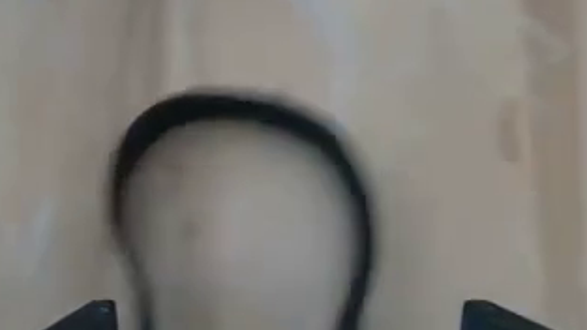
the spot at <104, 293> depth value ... 5.2 in
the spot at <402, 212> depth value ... 5.8 in
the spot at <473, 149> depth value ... 6.1 in
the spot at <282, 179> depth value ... 5.7 in
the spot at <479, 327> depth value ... 4.0 in
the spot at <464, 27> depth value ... 6.5 in
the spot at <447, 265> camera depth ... 5.8 in
